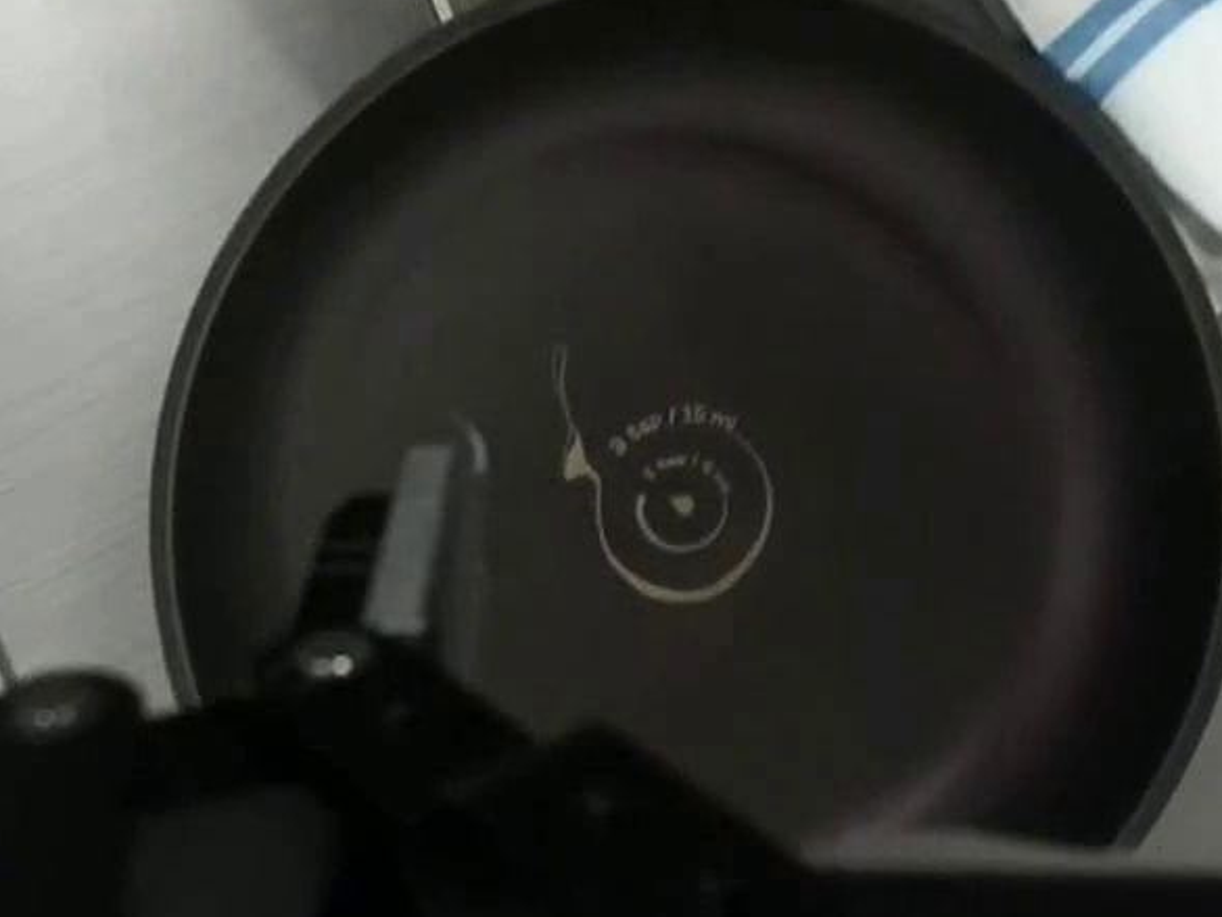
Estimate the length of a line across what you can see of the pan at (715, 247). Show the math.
Actual span ≈ 26.3 cm
Edges: (279, 163), (1204, 302)
Span in the image = √((1204 − 279)² + (302 − 163)²) = 935 px
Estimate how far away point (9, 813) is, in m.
0.096
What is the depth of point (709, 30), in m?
0.454
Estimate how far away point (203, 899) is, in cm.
11.0
